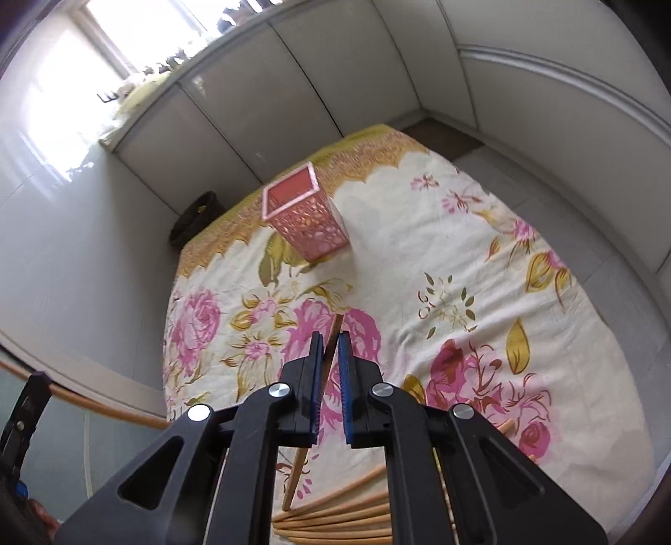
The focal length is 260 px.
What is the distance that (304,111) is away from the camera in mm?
878

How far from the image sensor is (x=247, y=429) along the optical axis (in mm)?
60

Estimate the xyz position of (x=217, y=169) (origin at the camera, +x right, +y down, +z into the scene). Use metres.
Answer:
(-0.480, -0.453, 0.946)

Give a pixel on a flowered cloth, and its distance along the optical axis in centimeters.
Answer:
[462,251], 26.2 centimeters

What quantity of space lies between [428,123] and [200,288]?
1170 millimetres

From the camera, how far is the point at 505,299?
0.686ft

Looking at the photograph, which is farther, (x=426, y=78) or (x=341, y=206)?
(x=426, y=78)

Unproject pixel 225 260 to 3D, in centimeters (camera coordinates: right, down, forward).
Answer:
(-20.7, -3.3, 47.7)

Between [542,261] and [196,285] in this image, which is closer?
[542,261]

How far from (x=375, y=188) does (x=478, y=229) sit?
18.5 cm

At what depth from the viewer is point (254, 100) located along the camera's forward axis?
2.589 ft

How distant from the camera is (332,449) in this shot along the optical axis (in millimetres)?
212

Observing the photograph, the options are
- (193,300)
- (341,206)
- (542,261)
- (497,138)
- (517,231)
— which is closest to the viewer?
(542,261)

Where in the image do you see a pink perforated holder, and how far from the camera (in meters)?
[308,218], 0.312 meters

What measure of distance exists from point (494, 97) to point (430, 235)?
624 mm

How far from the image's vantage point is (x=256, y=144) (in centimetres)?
92.5

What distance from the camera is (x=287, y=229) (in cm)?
31.6

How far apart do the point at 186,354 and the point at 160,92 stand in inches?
37.01

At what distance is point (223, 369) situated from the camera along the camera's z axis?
1.104 feet
